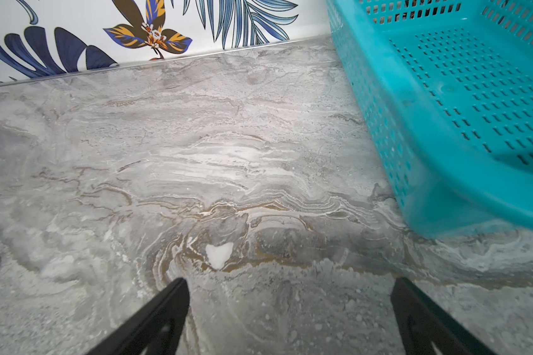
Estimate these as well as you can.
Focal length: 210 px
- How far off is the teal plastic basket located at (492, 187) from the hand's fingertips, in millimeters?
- About 80 mm.
